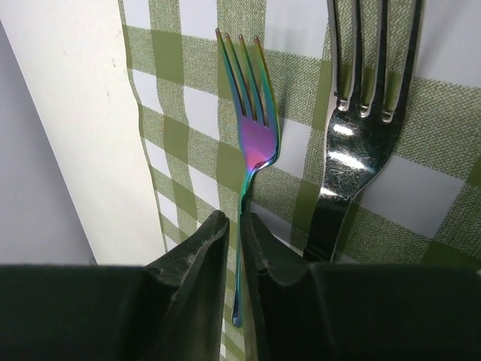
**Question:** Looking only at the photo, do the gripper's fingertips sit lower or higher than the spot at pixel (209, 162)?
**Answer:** In the photo, the gripper's fingertips appear lower than the spot at pixel (209, 162).

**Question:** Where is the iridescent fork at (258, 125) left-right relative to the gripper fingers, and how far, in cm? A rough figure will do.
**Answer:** Estimate: 1 centimetre to the right.

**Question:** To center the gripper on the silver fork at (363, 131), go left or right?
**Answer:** right

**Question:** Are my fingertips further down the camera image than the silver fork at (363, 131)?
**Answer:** Yes.

